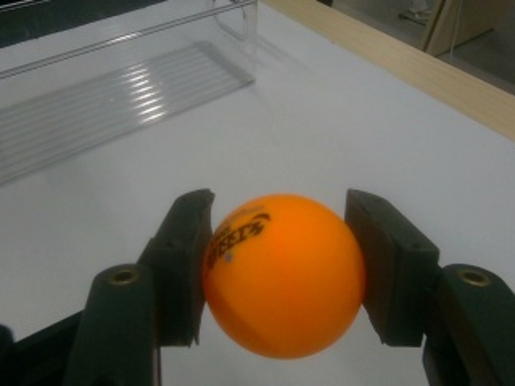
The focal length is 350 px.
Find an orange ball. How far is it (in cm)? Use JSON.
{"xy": [285, 274], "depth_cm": 6.9}
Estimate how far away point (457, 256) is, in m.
0.204
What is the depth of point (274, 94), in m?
0.305
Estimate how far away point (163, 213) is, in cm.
22.5
